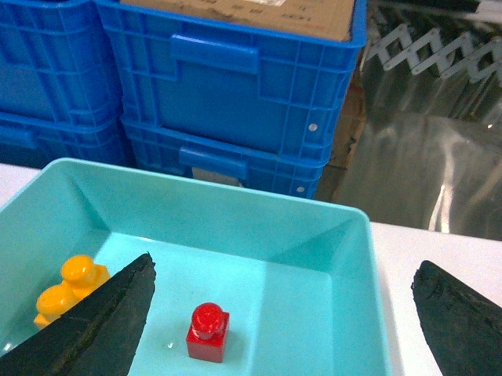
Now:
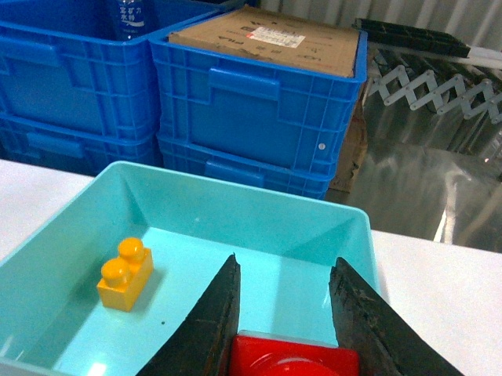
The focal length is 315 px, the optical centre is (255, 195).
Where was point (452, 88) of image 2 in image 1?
[459, 48]
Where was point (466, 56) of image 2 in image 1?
[474, 11]
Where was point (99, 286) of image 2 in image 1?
[37, 321]
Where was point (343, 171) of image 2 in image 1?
[339, 147]
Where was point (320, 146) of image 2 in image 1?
[311, 127]
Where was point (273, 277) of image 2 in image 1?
[257, 288]
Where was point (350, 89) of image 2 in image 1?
[345, 57]
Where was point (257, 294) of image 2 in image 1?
[238, 311]
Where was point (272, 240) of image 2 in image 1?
[255, 244]
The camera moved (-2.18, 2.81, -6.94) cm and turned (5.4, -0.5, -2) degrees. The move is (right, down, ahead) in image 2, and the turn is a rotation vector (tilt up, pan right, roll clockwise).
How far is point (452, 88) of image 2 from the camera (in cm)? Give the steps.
Same point in image 1: (459, 48)
Lens distortion: small
Without the rotation = (459, 48) rotated by (-5.4, 0.5, 2) degrees = (460, 89)
Shift in x = 460 - 452 = 8 px, too small to triangulate
Estimated depth ~ 123.0 cm
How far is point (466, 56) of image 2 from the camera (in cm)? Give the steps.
Same point in image 1: (474, 11)
Lens distortion: small
Without the rotation = (474, 11) rotated by (-5.4, 0.5, 2) degrees = (473, 55)
Shift in x = 473 - 466 = 7 px, too small to triangulate
Estimated depth ~ 125.2 cm
